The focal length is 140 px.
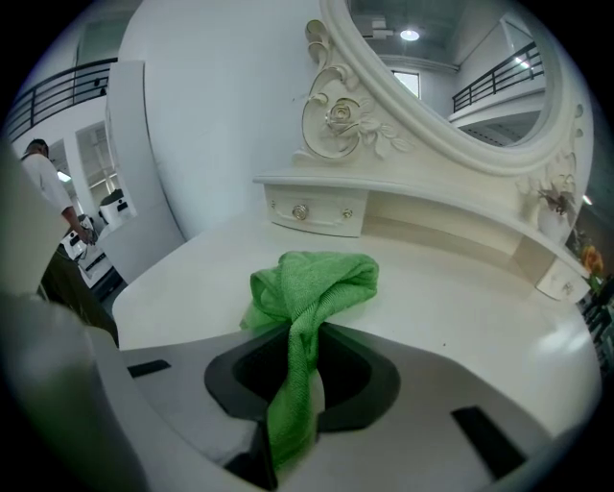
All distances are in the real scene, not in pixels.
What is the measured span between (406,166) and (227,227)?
37.1 centimetres

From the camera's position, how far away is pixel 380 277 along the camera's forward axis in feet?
0.511

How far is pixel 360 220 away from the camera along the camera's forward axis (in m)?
0.203

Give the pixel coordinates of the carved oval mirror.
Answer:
(451, 78)

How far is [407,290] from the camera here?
137 millimetres

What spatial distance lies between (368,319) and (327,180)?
0.539 ft

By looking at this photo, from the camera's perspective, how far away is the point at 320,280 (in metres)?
0.110

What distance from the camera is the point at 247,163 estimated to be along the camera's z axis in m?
0.388

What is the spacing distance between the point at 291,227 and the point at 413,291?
0.205 m

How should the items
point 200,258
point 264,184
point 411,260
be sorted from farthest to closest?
1. point 264,184
2. point 200,258
3. point 411,260

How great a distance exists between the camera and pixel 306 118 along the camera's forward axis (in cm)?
23.3

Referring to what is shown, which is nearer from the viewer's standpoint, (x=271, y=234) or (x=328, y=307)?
(x=328, y=307)

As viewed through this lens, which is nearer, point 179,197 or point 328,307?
point 328,307

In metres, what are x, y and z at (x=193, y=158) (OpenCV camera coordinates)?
(-0.492, -0.388, 0.463)

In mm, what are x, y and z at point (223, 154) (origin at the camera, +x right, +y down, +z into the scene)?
(-289, -322, 400)

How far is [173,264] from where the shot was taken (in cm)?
19.0

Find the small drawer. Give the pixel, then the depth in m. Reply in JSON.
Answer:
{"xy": [317, 212], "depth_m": 0.212}

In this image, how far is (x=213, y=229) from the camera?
0.926 feet

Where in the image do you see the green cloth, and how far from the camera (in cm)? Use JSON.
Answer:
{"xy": [312, 289], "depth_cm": 10.6}

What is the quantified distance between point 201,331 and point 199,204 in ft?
2.476
